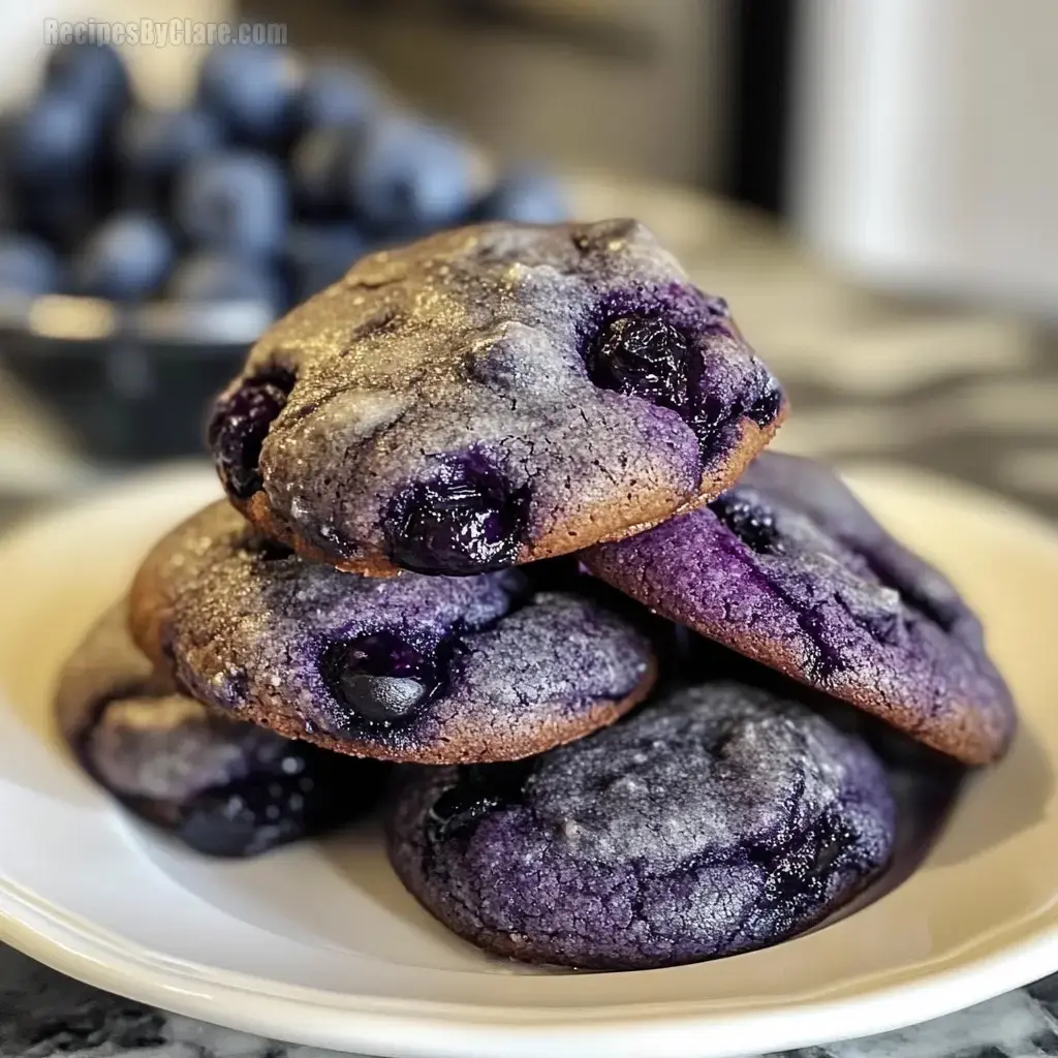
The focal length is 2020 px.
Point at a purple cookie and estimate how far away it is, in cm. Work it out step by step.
Pixel: (493, 402)
Opposite edges: (214, 448), (755, 360)
Size in the image = sqrt((755 - 214)**2 + (448 - 360)**2) = 548 px
True size ~ 6.6 cm
Distance from the camera = focal length * true size / size in the image = 2020 * 6.6 / 548 = 24.3 cm
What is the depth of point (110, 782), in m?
0.274
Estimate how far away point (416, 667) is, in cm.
24.5
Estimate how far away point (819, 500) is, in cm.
28.1
